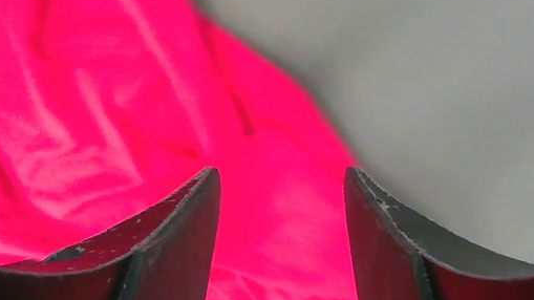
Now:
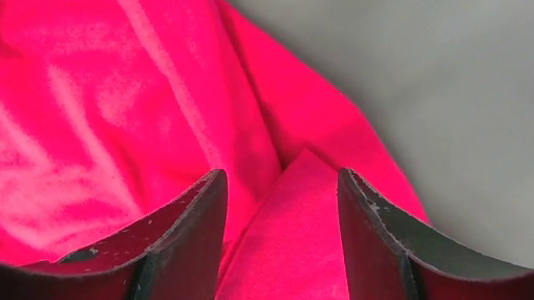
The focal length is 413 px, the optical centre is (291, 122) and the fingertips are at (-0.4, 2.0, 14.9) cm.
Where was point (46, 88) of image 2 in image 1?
[74, 84]
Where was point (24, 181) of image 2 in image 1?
[50, 161]
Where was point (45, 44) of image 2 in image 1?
[76, 50]
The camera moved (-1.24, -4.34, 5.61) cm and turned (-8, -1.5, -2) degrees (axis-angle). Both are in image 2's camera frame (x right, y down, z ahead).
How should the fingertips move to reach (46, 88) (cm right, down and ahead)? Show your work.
Same point in image 1: (74, 84)
Lens distortion: small
Corrected for the turn = (74, 84) rotated by (8, 1.5, 2) degrees = (85, 18)
Shift in y = 18 - 88 = -70 px
Pixels from centre = 18 - 122 = -104 px
Depth = (focal length * move down - pixels from centre * move ahead) / shift = (413 * (-4.34) - (-104) * 5.61) / (-70) = (-1792.42 - (-583.44)) / (-70) = -1208.98 / (-70) = 17.3 cm
Right of the camera = (x - centre x) * depth / focal length = (46 - 291) * 17.3 / 413 = -10.3 cm
Down from the camera = (y - centre y) * depth / focal length = (88 - 122) * 17.3 / 413 = -1.4 cm
Offset = (right, down, depth) - fingertips = (-10.3, -1.4, 17.3) - (-0.4, 2.0, 14.9) = (-9.9, -3.4, 2.4) cm
Between the fingers? no
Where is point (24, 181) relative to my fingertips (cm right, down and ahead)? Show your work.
Same point in image 1: (50, 161)
Lens distortion: small
Corrected for the turn = (50, 161) rotated by (8, 1.5, 2) degrees = (65, 95)
Shift in y = 95 - 181 = -86 px
Pixels from centre = 95 - 122 = -27 px
Depth = (focal length * move down - pixels from centre * move ahead) / shift = (413 * (-4.34) - (-27) * 5.61) / (-86) = (-1792.42 - (-151.47)) / (-86) = -1640.95 / (-86) = 19.1 cm
Right of the camera ~ -12.5 cm
Down from the camera ~ 2.8 cm
Offset = (right, down, depth) - fingertips = (-12.5, 2.8, 19.1) - (-0.4, 2.0, 14.9) = (-12.1, 0.8, 4.2) cm
Between the fingers? no
